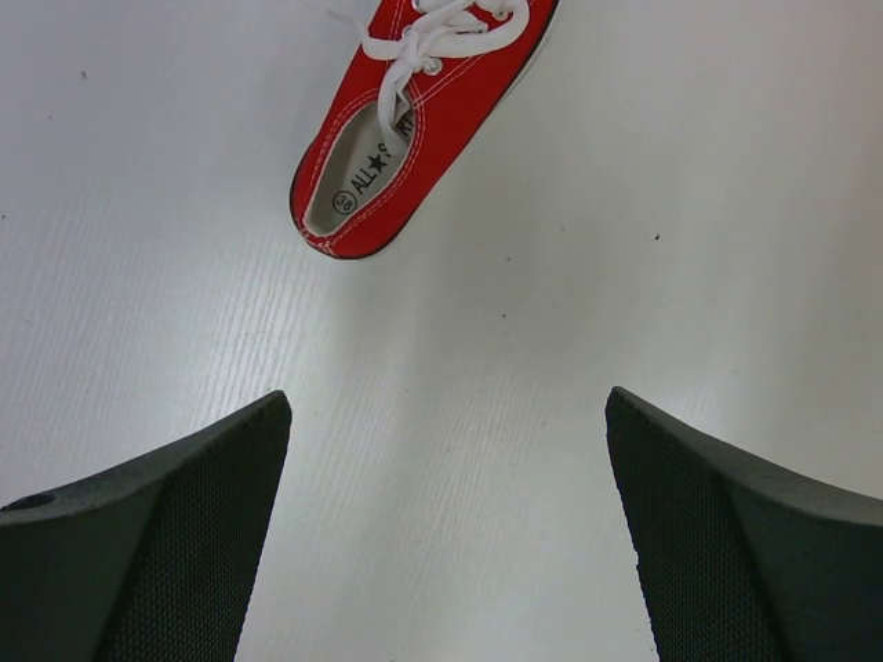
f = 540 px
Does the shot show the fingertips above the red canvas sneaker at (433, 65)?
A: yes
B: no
B
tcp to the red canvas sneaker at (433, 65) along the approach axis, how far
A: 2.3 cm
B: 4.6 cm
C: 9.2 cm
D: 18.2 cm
D
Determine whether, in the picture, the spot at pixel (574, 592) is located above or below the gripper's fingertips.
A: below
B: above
A
